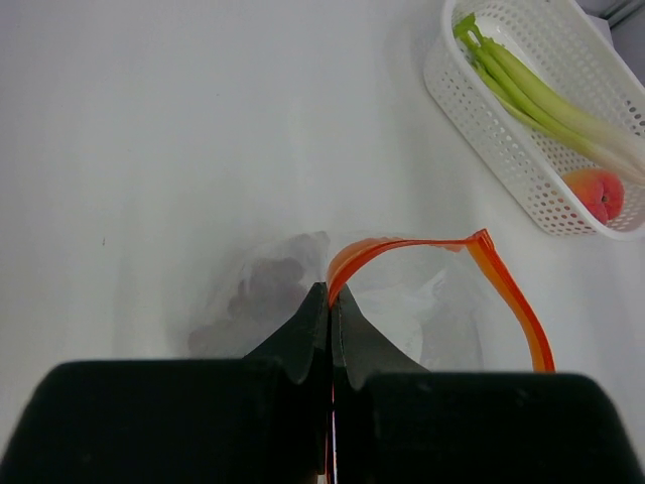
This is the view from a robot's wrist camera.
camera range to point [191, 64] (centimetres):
40.5
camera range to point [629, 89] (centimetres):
51.9
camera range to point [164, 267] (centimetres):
34.9
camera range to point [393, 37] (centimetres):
50.4
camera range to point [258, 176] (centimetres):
39.9
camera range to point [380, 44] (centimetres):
49.4
